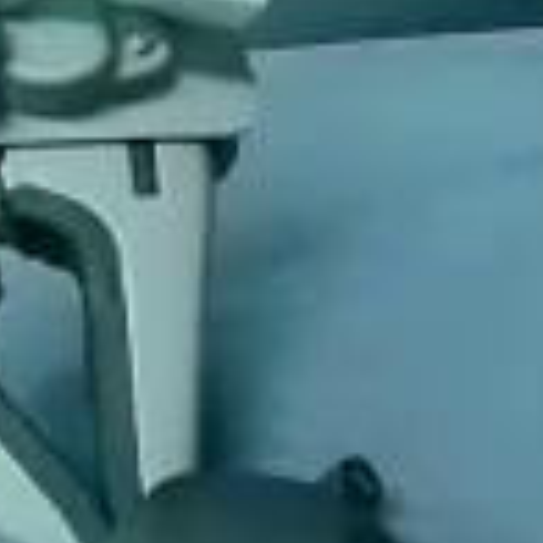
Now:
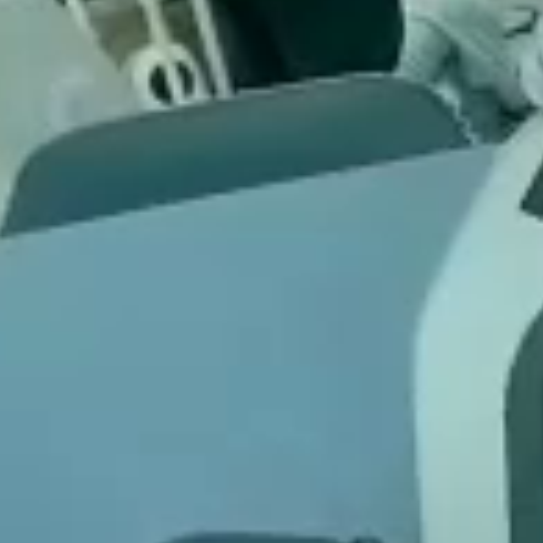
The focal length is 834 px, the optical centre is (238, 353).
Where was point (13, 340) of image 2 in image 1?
hidden
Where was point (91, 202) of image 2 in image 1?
[302, 25]
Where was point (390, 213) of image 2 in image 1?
out of view
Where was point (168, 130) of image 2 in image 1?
out of view
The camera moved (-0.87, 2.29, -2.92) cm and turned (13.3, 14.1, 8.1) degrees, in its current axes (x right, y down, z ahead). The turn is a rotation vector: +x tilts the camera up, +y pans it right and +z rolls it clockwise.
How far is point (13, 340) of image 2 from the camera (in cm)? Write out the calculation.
Match in image 1: hidden, so can't triangulate
Depth by eye ≈ 37.8 cm
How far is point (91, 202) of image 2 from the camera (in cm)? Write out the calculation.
Match in image 1: (302, 25)
Lens distortion: too large to triangulate
Depth by eye ≈ 54.6 cm
